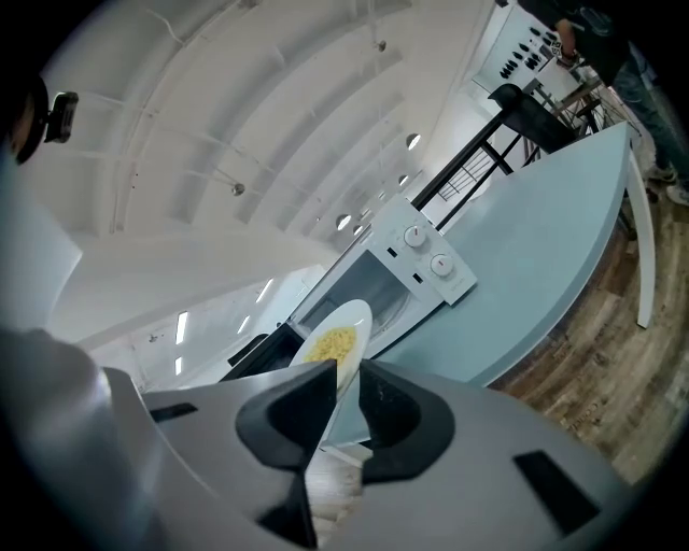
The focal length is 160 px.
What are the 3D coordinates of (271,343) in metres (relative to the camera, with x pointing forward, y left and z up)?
(0.357, 0.182, -0.158)

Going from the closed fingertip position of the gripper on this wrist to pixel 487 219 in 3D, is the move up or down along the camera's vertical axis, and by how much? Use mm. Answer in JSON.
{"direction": "up", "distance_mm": 282}

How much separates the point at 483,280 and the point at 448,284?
0.305 ft

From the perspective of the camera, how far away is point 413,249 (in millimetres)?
297

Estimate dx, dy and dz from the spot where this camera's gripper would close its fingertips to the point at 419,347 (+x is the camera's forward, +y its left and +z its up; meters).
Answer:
(0.211, -0.162, -0.094)

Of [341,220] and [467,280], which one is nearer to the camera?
[467,280]

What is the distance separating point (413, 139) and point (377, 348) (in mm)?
5254

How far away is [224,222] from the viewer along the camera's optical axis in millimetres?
2881

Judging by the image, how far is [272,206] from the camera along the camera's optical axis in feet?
12.161

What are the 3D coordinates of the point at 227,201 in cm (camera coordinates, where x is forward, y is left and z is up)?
(259.1, 233.9, 150.7)

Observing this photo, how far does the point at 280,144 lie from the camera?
8.319 feet

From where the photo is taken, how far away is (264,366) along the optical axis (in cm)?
31.5

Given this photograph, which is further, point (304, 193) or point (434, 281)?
point (304, 193)

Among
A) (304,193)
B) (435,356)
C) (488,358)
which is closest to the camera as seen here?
(488,358)

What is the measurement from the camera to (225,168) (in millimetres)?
2003

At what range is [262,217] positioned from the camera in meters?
3.724

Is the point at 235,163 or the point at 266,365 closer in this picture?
the point at 266,365

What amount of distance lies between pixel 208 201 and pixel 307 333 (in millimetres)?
3314

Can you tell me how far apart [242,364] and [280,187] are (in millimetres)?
4198

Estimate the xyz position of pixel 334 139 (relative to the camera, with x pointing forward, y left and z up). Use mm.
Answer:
(3327, 318, 3488)

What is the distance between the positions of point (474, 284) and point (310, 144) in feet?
13.823

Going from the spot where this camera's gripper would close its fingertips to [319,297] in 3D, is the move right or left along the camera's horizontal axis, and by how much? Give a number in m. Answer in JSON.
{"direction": "left", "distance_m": 0.062}

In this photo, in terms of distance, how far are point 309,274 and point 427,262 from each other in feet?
18.401

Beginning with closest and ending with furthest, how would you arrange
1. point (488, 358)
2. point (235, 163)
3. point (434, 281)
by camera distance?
point (488, 358)
point (434, 281)
point (235, 163)

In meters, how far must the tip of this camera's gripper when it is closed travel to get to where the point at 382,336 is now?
0.327

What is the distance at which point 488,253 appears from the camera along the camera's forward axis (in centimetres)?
34.3

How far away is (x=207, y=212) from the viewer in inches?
91.91
